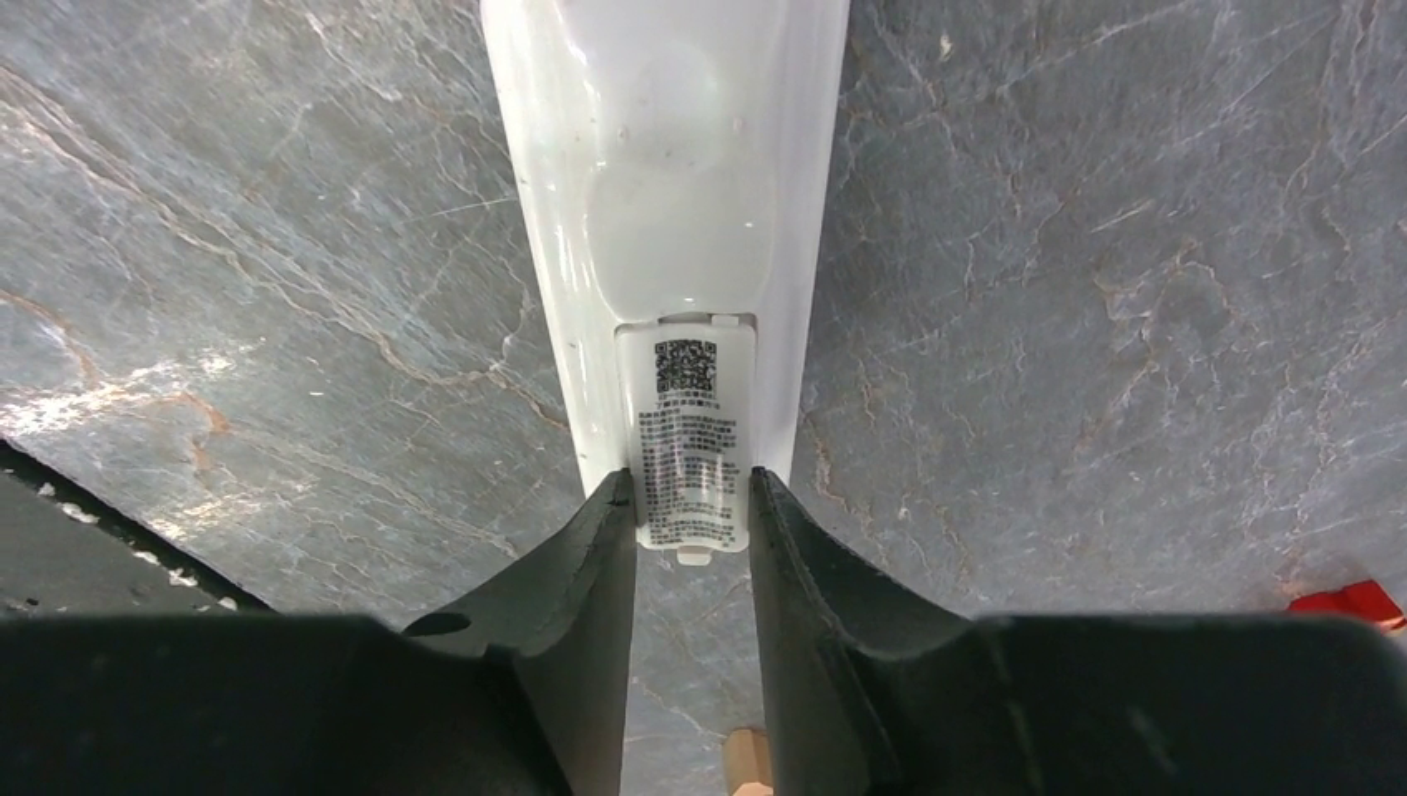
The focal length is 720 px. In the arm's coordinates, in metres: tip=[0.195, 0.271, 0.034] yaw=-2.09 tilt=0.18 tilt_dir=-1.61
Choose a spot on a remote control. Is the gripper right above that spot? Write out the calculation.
Remote control: pixel (664, 199)
Where the gripper would land: (693, 482)
Gap right in the image ≈ -0.002 m
Gap up in the image ≈ 0.064 m
Image right, in the arm's axes = (cos(yaw), sin(yaw)) = (cos(-2.09), sin(-2.09)) = (-0.496, -0.868)
Image up, in the arm's axes = (-sin(yaw), cos(yaw)) = (0.868, -0.496)
Move = gap right × image right + gap up × image up = -0.002 × (-0.496, -0.868) + 0.064 × (0.868, -0.496) = (0.057, -0.030) m
Goal = tip + move = (0.195, 0.271) + (0.057, -0.030) = (0.252, 0.241) m
Length of the move = √(0.057² + (-0.030)²) = 0.064 m
Lined up (within 0.02 m)? 0.064 ≥ 0.02, so no
